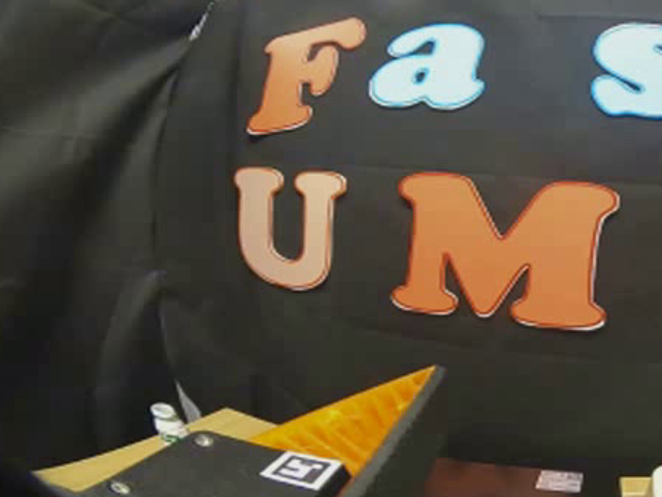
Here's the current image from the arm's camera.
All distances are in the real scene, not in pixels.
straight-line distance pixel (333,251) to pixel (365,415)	85 centimeters
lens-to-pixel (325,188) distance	100 centimeters
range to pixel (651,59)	65 centimeters
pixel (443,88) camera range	87 centimeters
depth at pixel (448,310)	85 centimeters
